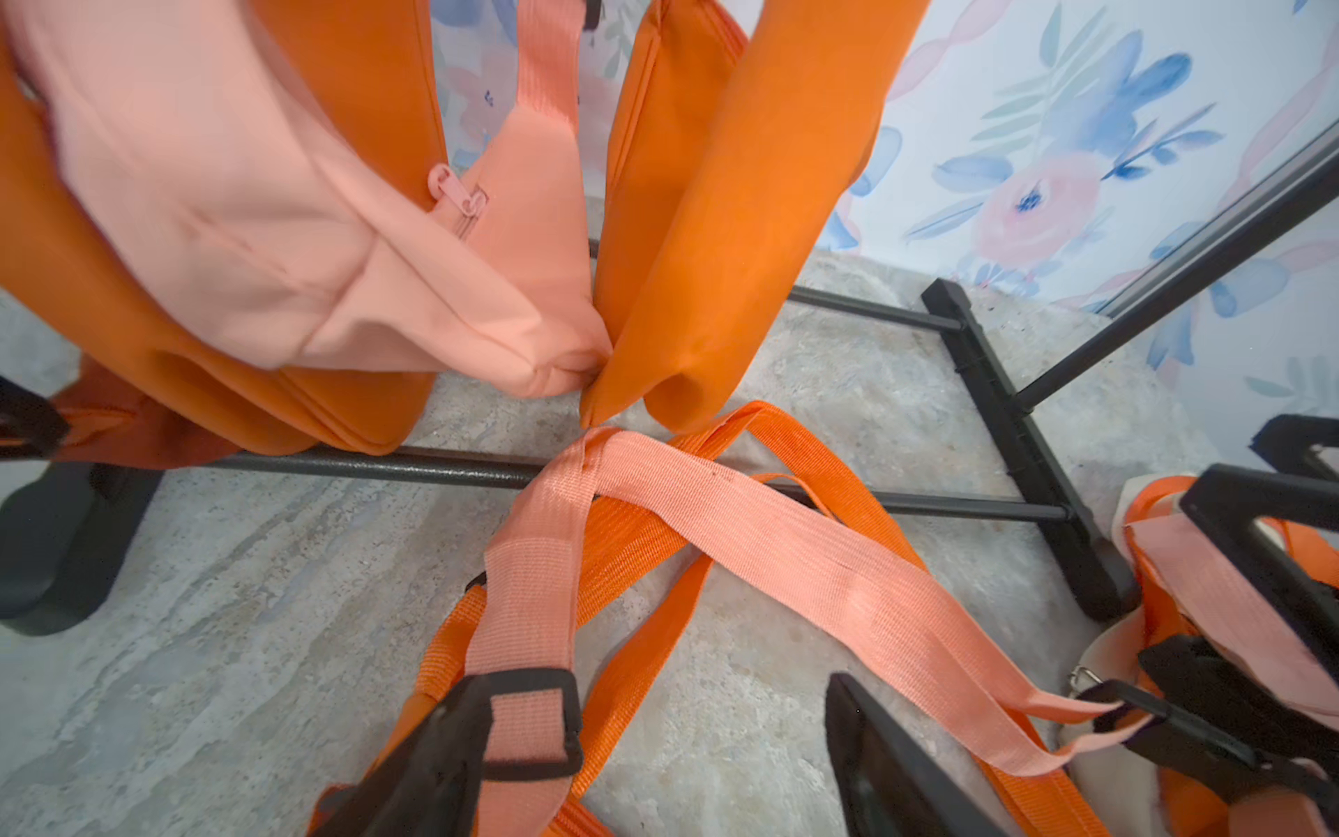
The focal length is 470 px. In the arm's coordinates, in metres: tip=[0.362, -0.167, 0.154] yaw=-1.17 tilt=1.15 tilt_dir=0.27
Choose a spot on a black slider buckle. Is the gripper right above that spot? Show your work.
Black slider buckle: at (1178, 739)
Where the gripper would land: (568, 757)
Offset right in the image ≈ 0.249 m
Offset up in the image ≈ 0.006 m
Image right, in the arm's axes = (cos(yaw), sin(yaw)) = (cos(-1.17), sin(-1.17)) = (0.390, -0.921)
Image up, in the arm's axes = (-sin(yaw), cos(yaw)) = (0.921, 0.390)
Move = offset right × image right + offset up × image up = 0.249 × (0.390, -0.921) + 0.006 × (0.921, 0.390) = (0.103, -0.227) m
Goal = tip + move = (0.362, -0.167) + (0.103, -0.227) = (0.465, -0.394) m
Distance to move = √(0.103² + (-0.227)²) = 0.249 m
Lined up (within 0.02 m)? 0.249 ≥ 0.02, so no
